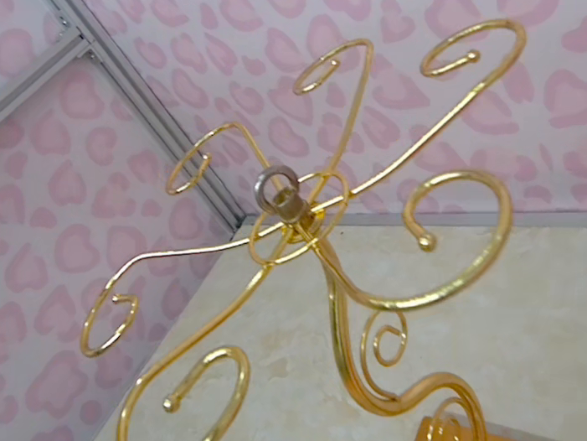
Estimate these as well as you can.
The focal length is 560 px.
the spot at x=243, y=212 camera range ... 105.0 cm
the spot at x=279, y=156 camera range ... 86.3 cm
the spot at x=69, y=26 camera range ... 84.1 cm
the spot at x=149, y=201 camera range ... 96.1 cm
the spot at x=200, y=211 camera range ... 102.7 cm
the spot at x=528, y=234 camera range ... 61.4 cm
